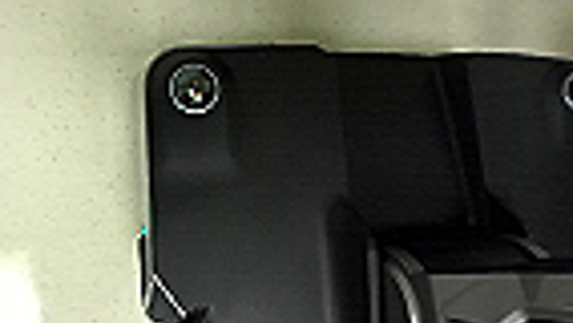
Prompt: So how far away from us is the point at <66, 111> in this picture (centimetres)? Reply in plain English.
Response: The point at <66, 111> sits about 64.0 cm away.

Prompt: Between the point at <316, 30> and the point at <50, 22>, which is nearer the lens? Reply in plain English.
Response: It looks like the point at <50, 22> is nearer.

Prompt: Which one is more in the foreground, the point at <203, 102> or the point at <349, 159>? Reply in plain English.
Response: The nearer one is the point at <203, 102>.

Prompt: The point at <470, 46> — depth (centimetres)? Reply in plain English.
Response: 85.9 cm.

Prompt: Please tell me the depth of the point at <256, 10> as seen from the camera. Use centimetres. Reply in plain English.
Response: It's 73.0 cm away.

